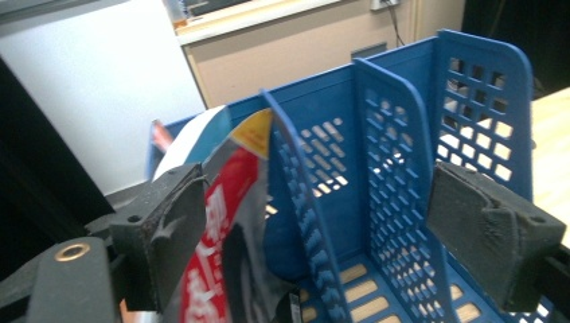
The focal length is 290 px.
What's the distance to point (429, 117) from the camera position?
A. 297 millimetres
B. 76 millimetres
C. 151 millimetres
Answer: A
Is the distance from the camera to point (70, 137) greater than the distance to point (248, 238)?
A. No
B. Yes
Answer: B
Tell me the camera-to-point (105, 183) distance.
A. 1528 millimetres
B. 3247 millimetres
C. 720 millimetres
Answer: A
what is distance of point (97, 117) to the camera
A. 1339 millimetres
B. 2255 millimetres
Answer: A
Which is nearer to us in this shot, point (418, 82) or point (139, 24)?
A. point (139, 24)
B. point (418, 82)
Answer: B
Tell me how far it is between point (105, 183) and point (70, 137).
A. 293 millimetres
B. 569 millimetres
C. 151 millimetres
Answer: A
